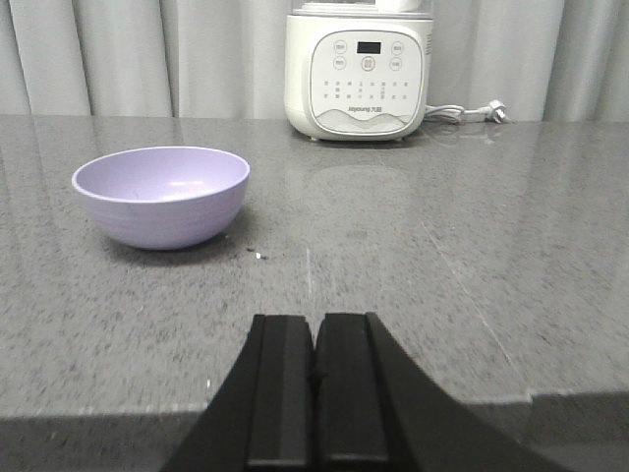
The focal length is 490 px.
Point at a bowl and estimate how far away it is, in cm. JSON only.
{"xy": [155, 184], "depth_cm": 44.5}
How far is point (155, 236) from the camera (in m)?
0.355
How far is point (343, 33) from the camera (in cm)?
61.3
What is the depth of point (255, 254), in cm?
39.0
